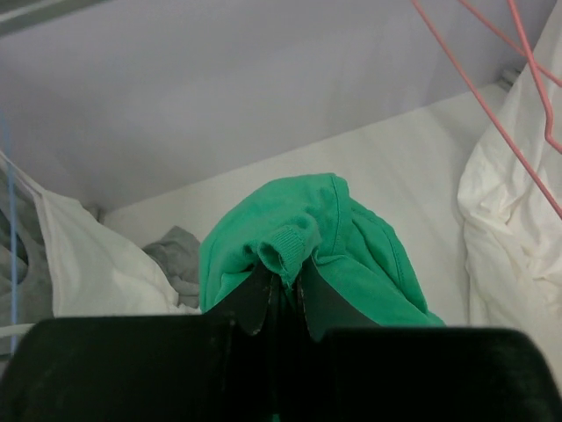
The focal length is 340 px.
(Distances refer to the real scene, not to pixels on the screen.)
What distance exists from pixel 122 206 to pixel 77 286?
387mm

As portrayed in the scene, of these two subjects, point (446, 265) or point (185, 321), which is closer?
point (185, 321)

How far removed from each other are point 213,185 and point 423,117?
506mm

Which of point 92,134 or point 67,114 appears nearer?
point 67,114

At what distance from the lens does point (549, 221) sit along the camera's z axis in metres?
0.517

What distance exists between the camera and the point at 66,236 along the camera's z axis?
46.8 cm

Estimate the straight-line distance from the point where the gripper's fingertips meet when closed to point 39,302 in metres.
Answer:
0.388

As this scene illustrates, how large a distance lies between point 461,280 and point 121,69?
0.658 metres

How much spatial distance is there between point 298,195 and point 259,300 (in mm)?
72

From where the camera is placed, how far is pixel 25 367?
0.106ft

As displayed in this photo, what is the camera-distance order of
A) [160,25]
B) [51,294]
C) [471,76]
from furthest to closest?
[471,76]
[160,25]
[51,294]

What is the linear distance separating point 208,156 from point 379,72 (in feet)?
1.323

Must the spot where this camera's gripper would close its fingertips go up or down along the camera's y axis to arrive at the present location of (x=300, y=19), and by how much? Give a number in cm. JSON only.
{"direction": "up", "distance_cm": 34.9}

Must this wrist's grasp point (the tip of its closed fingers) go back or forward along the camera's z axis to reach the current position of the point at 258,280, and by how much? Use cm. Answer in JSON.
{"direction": "back", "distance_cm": 4.4}

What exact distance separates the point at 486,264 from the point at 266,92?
48.9 cm

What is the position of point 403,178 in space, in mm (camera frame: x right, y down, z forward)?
(238, -68, 692)

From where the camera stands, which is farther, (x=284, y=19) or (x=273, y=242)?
(x=284, y=19)

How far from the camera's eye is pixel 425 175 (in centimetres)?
68.5

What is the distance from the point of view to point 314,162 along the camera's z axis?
0.766 m

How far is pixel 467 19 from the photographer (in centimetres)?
66.9

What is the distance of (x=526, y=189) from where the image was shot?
564 mm

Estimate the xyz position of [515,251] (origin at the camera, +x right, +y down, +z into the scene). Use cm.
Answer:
(34.1, 6.0, 50.5)

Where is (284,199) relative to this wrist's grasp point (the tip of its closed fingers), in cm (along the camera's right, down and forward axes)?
(-0.1, -2.5, 0.3)

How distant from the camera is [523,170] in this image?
22.67 inches

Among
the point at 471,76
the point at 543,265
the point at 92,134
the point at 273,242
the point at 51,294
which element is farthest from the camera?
the point at 471,76

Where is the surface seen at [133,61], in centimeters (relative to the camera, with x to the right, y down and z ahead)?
(-25.4, -24.9, 56.7)

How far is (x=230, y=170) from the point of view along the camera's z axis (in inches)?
31.46
